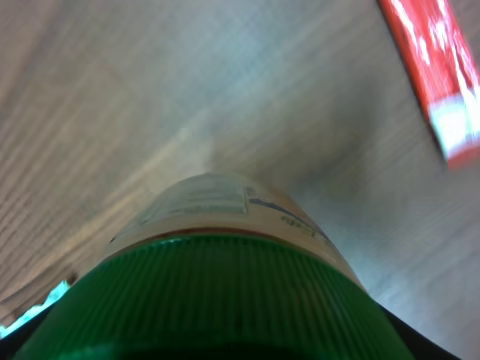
Q: Where along the depth axis is the red sachet located at x=458, y=104, counting from the camera?
A: 90 millimeters
B: 23 millimeters
C: 46 millimeters
D: 177 millimeters
A: D
Q: In the gripper's own coordinates, how far up or down is the red sachet located at x=458, y=104 from its approach axis?
A: down 35 millimeters
B: up 35 millimeters
A: B
Q: Is the red sachet located at x=458, y=104 further left than the gripper is?
A: Yes
B: No
A: B
